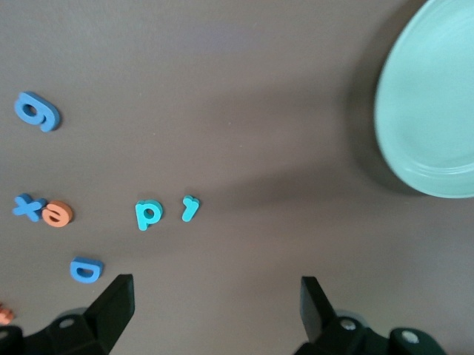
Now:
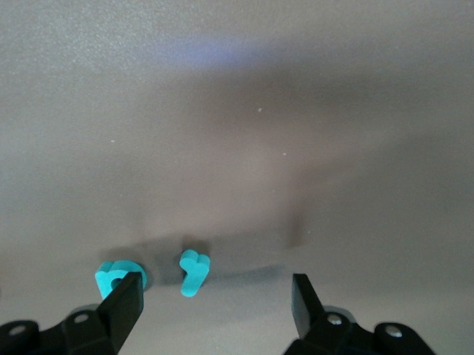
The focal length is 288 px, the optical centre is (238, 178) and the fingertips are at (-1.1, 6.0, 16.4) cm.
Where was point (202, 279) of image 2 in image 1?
[194, 211]
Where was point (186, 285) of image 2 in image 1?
[185, 214]
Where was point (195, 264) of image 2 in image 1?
[191, 202]
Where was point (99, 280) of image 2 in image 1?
[137, 209]
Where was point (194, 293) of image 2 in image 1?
[189, 219]
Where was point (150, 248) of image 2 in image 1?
[166, 192]
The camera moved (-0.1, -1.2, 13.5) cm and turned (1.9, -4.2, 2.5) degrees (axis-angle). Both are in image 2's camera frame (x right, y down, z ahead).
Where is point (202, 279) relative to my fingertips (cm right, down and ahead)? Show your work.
Match in image 1: (194, 211)
Lens distortion: small
Without the rotation = (194, 211) rotated by (-1.9, 4.2, -2.5) degrees = (217, 222)
Parallax in y = 222 - 279 = -57 px
Pixels from centre = 222 - 178 = 44 px
Depth = (focal length · move down - pixels from centre · move ahead) / parallax = (288 · (-1.2) - 44 · 13.5) / (-57) = (-345.6 - 594) / (-57) = -939.6 / (-57) = 16.5 cm
Right of the camera = (x - centre x) · depth / focal length = (202 - 238) · 16.5 / 288 = -2.1 cm
Down from the camera = (y - centre y) · depth / focal length = (279 - 178) · 16.5 / 288 = 5.8 cm
Offset = (right, down, depth) - fingertips = (-2.1, 5.8, 16.5) - (-1.1, 6.0, 16.4) = (-1.0, -0.2, 0.1) cm
Would closing now pinch that exact spot? yes
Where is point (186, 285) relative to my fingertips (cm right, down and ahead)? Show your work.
Match in image 1: (185, 214)
Lens distortion: small
Without the rotation = (185, 214) rotated by (-1.9, 4.2, -2.5) degrees = (208, 225)
Parallax in y = 225 - 285 = -60 px
Pixels from centre = 225 - 178 = 47 px
Depth = (focal length · move down - pixels from centre · move ahead) / parallax = (288 · (-1.2) - 47 · 13.5) / (-60) = (-345.6 - 634.5) / (-60) = -980.1 / (-60) = 16.3 cm
Right of the camera = (x - centre x) · depth / focal length = (186 - 238) · 16.3 / 288 = -2.9 cm
Down from the camera = (y - centre y) · depth / focal length = (285 - 178) · 16.3 / 288 = 6.1 cm
Offset = (right, down, depth) - fingertips = (-2.9, 6.1, 16.3) - (-1.1, 6.0, 16.4) = (-1.8, 0.1, -0.1) cm
Would closing now pinch that exact spot? yes
